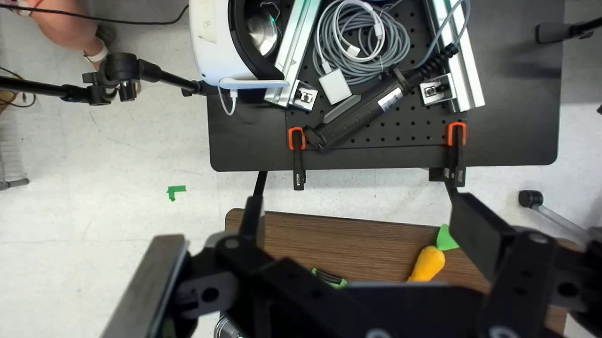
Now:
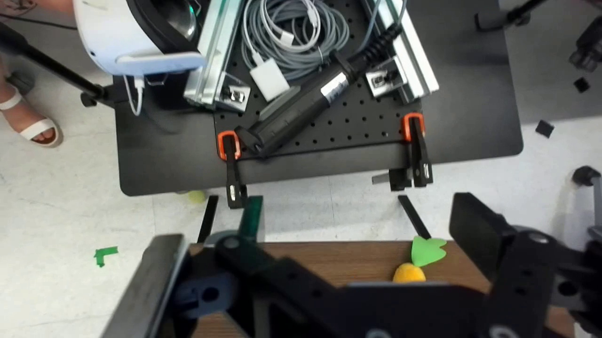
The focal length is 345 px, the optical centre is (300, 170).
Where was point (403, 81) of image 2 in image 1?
[453, 96]
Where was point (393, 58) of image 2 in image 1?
[446, 74]
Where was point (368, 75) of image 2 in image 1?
[422, 85]
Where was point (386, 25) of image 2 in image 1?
[445, 44]
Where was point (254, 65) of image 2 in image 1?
[322, 71]
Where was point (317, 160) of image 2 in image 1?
[367, 155]
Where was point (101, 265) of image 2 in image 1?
[173, 199]
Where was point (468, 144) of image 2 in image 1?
[505, 151]
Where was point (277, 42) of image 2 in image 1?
[344, 53]
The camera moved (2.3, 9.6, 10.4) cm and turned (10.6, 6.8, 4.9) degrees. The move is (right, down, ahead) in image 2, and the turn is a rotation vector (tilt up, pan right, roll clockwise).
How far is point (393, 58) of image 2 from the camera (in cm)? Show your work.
Match in image 1: (446, 74)
Lens distortion: small
With the camera's turn undone = (446, 74) rotated by (-10.6, -6.8, -4.9) degrees = (390, 133)
Parallax in y = 133 − 58 = 75 px
Pixels from centre = 133 − 170 = -37 px
Depth = (focal length × move down − pixels from centre × move ahead) ÷ parallax = (345 × 9.6 − (-37) × 10.4) ÷ 75 = (3312 − (-384.8)) ÷ 75 = 3696.8 ÷ 75 = 49.3 cm
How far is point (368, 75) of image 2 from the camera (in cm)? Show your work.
Match in image 1: (422, 85)
Lens distortion: small
With the camera's turn undone = (422, 85) rotated by (-10.6, -6.8, -4.9) degrees = (370, 144)
Parallax in y = 144 − 75 = 69 px
Pixels from centre = 144 − 170 = -26 px
Depth = (focal length × move down − pixels from centre × move ahead) ÷ parallax = (345 × 9.6 − (-26) × 10.4) ÷ 69 = (3312 − (-270.4)) ÷ 69 = 3582.4 ÷ 69 = 51.9 cm
